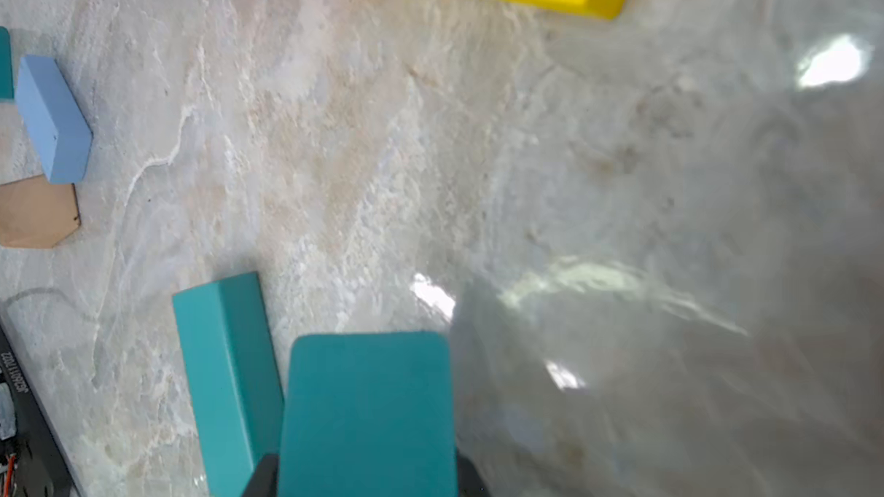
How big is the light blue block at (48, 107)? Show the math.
Real size ≈ 6.4 cm
Edge pixels: (25, 55), (80, 180)
Size in pixels = √((80 - 25)² + (180 - 55)²) = 137 px
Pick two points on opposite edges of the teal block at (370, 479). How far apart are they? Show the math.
Real size ≈ 2.9 cm
Edge pixels: (278, 479), (457, 479)
Size in pixels = 457 - 278 = 179 px
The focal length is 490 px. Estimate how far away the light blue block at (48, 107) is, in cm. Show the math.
Depth = focal length × real size / size in pixels = 490 × 6.4 / 137 = 22.9 cm
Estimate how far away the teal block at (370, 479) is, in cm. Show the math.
Depth = focal length × real size / size in pixels = 490 × 2.9 / 179 = 7.9 cm
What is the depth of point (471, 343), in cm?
10.5
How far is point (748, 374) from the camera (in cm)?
7.4
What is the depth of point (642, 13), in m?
0.079
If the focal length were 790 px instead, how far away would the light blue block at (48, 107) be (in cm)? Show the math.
Depth = focal length × real size / size in pixels = 790 × 6.4 / 137 = 36.9 cm
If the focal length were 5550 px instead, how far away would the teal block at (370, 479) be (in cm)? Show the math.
Depth = focal length × real size / size in pixels = 5550 × 2.9 / 179 = 89.9 cm
